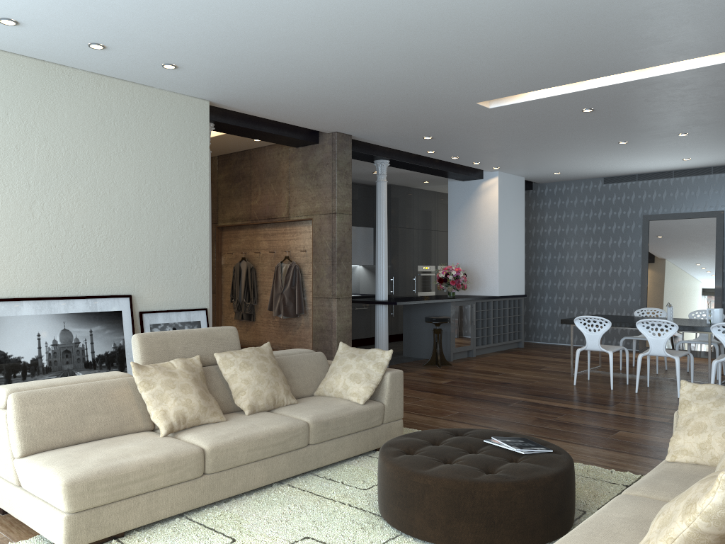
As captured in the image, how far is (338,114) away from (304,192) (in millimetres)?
1433

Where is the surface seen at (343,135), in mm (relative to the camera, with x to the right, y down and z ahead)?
(-225, -1632, 7521)

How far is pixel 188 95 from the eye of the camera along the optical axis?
19.4 feet

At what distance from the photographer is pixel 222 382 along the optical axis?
4251 millimetres

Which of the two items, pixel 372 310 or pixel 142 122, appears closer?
pixel 142 122

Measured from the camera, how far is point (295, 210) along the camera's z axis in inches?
311

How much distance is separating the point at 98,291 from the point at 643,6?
4569 mm

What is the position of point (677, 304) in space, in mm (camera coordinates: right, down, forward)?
(5060, 518, 10096)

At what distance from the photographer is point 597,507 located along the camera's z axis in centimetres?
350

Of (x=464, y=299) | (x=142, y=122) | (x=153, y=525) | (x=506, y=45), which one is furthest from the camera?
(x=464, y=299)

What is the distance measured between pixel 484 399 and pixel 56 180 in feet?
14.9

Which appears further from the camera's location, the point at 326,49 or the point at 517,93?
the point at 517,93

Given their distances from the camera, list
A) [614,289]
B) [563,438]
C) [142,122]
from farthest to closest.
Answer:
[614,289] → [142,122] → [563,438]

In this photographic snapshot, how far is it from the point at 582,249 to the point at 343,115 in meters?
6.31

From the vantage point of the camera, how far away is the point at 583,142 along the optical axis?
316 inches

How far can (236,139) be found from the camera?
7.90m

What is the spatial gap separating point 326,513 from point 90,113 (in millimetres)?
3791

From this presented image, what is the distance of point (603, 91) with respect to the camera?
5.79 metres

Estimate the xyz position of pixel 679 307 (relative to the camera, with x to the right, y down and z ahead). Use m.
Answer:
(5.08, 0.57, 10.07)

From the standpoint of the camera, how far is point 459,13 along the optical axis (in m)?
4.03

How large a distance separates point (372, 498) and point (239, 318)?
17.6 feet

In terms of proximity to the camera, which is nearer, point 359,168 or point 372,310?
point 359,168

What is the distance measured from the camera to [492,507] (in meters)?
2.92
